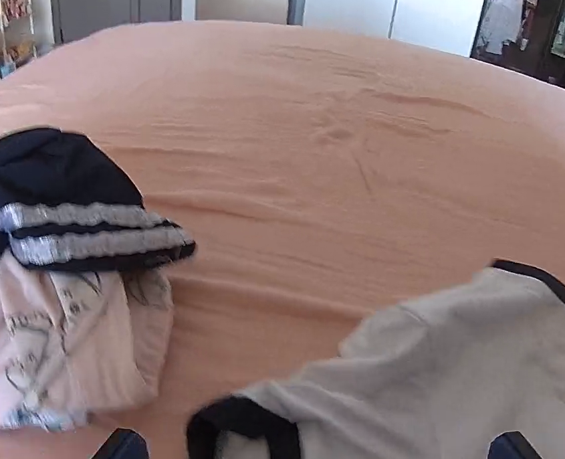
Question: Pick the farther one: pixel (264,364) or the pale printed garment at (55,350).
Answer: pixel (264,364)

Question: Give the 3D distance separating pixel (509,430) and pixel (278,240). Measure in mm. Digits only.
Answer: 203

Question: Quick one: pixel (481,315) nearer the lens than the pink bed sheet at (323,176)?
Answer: Yes

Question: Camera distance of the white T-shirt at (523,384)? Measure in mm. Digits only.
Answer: 183

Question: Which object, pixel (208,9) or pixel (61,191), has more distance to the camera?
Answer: pixel (208,9)

